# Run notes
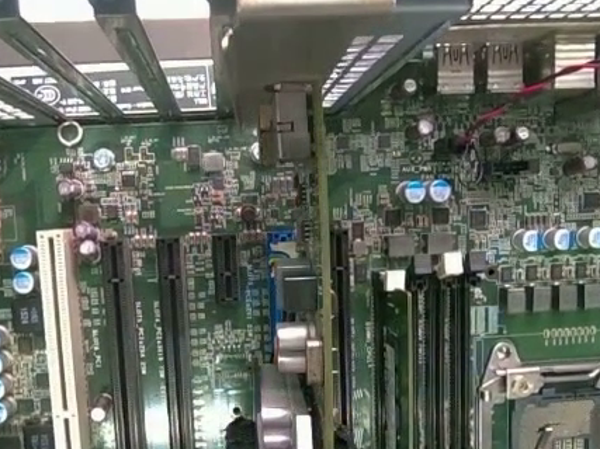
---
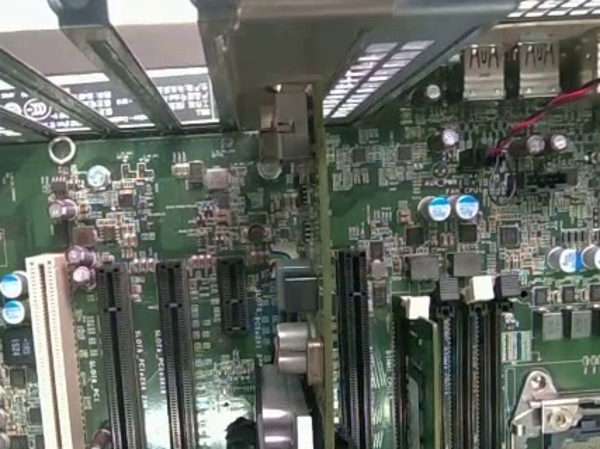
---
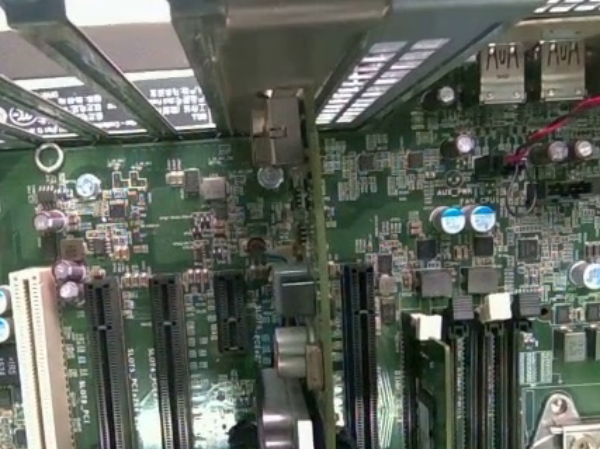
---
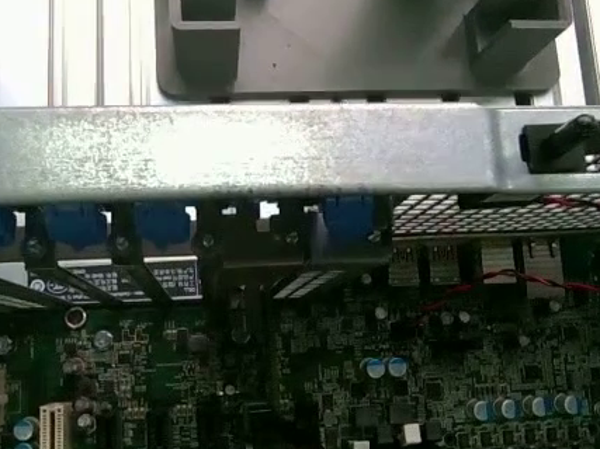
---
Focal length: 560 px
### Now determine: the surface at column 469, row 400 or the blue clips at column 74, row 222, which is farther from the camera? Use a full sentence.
Between the surface at column 469, row 400 and the blue clips at column 74, row 222, the more distant from the lens is the surface at column 469, row 400.

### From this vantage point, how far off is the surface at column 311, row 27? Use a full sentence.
The distance from the camera to the surface at column 311, row 27 comes out to 289 mm.

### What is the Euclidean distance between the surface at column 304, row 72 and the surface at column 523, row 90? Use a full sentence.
The distance from the surface at column 304, row 72 to the surface at column 523, row 90 is 116 mm.

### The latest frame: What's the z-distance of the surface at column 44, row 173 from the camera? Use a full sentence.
The photo places the surface at column 44, row 173 at a depth of 88 mm.

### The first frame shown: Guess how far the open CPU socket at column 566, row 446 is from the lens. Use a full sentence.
From where the picture was taken, the open CPU socket at column 566, row 446 is about 226 mm away.

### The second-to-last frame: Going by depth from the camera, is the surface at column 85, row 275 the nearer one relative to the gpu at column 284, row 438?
no

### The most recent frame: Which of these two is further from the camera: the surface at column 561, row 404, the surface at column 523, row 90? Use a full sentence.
Of the surface at column 561, row 404 and the surface at column 523, row 90, the more remote from the camera is the surface at column 523, row 90.

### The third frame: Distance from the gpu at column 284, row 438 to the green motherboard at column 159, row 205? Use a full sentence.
The Euclidean distance from the green motherboard at column 159, row 205 to the gpu at column 284, row 438 measures 91 mm.

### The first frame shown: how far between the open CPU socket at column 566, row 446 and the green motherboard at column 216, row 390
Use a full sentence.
Taking depth into account, the open CPU socket at column 566, row 446 and the green motherboard at column 216, row 390 are 144 mm apart.

